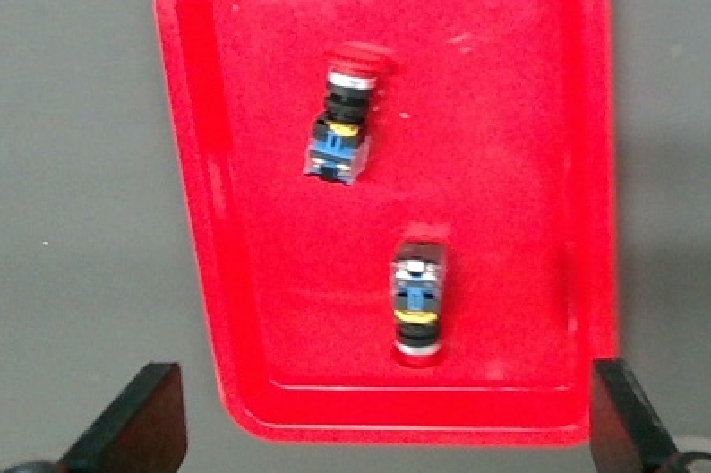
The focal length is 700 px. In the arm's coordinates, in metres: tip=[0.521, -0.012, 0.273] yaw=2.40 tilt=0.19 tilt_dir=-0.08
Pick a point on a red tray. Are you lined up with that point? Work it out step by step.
Red tray: at (489, 122)
Going straight down, the gripper lands at: (483, 152)
Gap right in the image ≈ 0.004 m
Gap up in the image ≈ 0.020 m
Image right, in the arm's axes = (cos(yaw), sin(yaw)) = (cos(2.40), sin(2.40)) = (-0.737, 0.675)
Image up, in the arm's axes = (-sin(yaw), cos(yaw)) = (-0.675, -0.737)
Move = gap right · image right + gap up · image up = 0.004 · (-0.737, 0.675) + 0.020 · (-0.675, -0.737) = (-0.016, -0.012) m
Goal = tip + move = (0.521, -0.012) + (-0.016, -0.012) = (0.505, -0.024) m
Distance to move = √((-0.016)² + (-0.012)²) = 0.02000 m
Lined up (within 0.02 m)? 0.02000 ≥ 0.02, so no
